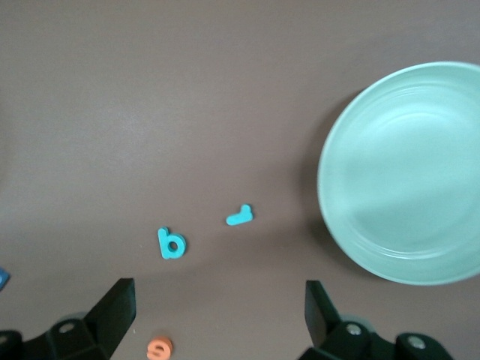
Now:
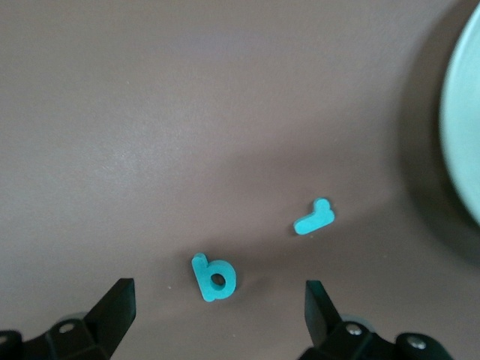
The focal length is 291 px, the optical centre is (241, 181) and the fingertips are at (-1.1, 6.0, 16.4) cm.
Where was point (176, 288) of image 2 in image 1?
[145, 247]
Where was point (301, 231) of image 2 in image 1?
[230, 223]
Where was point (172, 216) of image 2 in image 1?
[149, 200]
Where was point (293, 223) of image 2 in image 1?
[226, 217]
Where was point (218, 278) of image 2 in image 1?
[174, 245]
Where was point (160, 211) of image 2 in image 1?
[142, 196]
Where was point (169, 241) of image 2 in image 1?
[145, 216]
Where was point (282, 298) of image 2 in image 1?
[213, 264]
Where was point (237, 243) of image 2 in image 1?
[189, 224]
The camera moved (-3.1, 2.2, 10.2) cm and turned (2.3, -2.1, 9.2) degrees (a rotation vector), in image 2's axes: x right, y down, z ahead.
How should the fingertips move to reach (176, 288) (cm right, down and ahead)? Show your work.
Same point in image 1: (145, 247)
Lens distortion: small, but the point shifts too little to triangulate reliably
Depth by eye ≈ 19.8 cm
Right of the camera = (x - centre x) · depth / focal length = (176 - 241) · 19.8 / 291 = -4.4 cm
Down from the camera = (y - centre y) · depth / focal length = (288 - 181) · 19.8 / 291 = 7.3 cm
Offset = (right, down, depth) - fingertips = (-4.4, 7.3, 19.8) - (-1.1, 6.0, 16.4) = (-3.3, 1.3, 3.4) cm
Between the fingers? no
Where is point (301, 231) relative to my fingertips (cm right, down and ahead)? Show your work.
Same point in image 1: (230, 223)
Lens distortion: small
Corrected for the turn = (230, 223) rotated by (-2.3, 2.1, -9.2) degrees = (248, 235)
Disparity in x = 248 - 301 = -53 px
Pixels from centre = 248 - 241 = 7 px
Depth = (focal length · move right - pixels from centre · move ahead) / disparity = (291 · (-3.1) - 7 · 10.2) / (-53) = (-902.1 - 71.4) / (-53) = -973.5 / (-53) = 18.4 cm
Right of the camera = (x - centre x) · depth / focal length = (301 - 241) · 18.4 / 291 = 3.8 cm
Down from the camera = (y - centre y) · depth / focal length = (231 - 181) · 18.4 / 291 = 3.2 cm
Offset = (right, down, depth) - fingertips = (3.8, 3.2, 18.4) - (-1.1, 6.0, 16.4) = (4.9, -2.8, 2.0) cm
Between the fingers? no
